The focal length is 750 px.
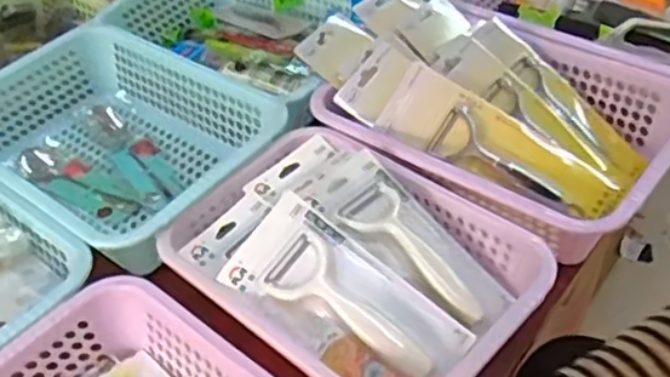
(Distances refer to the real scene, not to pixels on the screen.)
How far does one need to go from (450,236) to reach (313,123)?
192mm

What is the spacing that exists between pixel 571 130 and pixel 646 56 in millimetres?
122

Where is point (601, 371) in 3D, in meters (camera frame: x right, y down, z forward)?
(0.114, 0.078, 0.324)

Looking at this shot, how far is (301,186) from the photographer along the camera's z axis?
70.3 centimetres

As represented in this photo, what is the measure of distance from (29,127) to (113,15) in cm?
19.8

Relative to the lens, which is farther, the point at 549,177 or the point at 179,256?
the point at 549,177

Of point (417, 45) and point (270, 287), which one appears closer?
point (270, 287)

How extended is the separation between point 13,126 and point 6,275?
256 mm

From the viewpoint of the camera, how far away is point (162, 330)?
60.7 centimetres

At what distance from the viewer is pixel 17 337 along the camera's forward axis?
58.4cm

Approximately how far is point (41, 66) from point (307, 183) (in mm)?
400

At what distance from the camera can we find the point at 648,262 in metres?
1.293

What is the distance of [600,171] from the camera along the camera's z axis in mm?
764

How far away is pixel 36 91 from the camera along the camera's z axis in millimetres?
878

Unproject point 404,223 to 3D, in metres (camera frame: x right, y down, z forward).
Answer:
(0.060, 0.031, 0.658)

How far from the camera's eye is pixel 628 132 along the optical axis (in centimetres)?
80.4

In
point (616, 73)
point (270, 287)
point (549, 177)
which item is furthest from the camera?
point (616, 73)

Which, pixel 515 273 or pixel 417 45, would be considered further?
pixel 417 45

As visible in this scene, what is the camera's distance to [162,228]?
67.8cm

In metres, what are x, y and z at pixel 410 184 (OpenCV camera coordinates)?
(0.070, -0.003, 0.702)

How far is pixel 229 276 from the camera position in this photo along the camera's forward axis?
0.627 meters

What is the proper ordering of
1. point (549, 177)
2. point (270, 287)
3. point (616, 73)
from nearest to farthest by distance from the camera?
point (270, 287)
point (549, 177)
point (616, 73)

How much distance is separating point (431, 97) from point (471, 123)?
0.052 m
